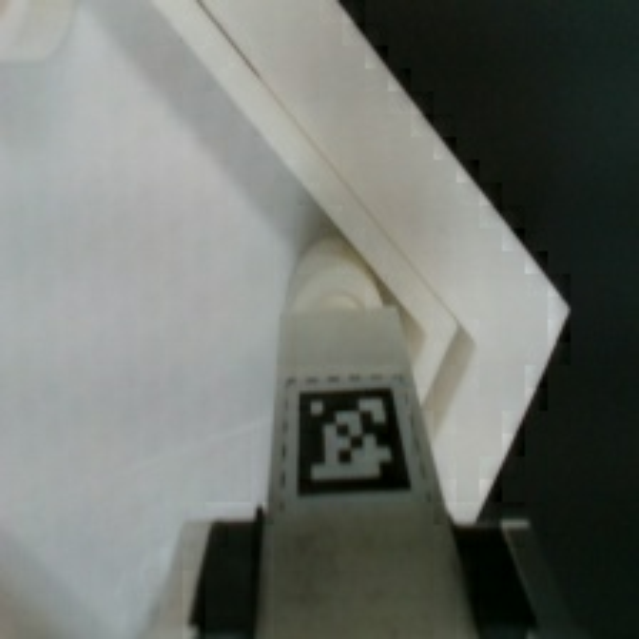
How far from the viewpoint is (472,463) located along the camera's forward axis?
0.444 feet

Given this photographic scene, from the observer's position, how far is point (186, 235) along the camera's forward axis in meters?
0.149

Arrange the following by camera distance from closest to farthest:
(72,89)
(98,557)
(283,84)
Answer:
1. (283,84)
2. (72,89)
3. (98,557)

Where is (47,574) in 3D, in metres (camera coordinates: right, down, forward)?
(-0.102, 0.054, 0.165)

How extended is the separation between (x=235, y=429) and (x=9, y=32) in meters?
0.092

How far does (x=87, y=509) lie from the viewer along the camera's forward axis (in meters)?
0.162

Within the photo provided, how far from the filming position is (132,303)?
152mm

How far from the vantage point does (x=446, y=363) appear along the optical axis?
132 mm

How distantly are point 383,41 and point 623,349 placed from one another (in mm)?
106

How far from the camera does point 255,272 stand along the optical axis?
5.96 inches

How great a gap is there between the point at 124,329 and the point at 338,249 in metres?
0.075

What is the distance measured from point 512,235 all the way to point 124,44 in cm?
12.0

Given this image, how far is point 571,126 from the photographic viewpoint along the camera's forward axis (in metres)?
0.149

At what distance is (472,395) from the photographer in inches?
5.21

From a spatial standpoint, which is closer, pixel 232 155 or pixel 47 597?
pixel 232 155

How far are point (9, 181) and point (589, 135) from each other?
7.44 inches

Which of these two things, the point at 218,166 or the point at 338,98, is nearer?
the point at 338,98

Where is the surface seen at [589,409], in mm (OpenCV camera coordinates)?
(96, 19, 164)

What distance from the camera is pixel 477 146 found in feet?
0.489

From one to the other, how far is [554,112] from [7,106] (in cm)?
17.5

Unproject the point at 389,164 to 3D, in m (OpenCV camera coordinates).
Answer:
(0.018, -0.023, 0.121)

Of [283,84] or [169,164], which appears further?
[169,164]

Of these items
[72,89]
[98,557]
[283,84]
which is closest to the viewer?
[283,84]
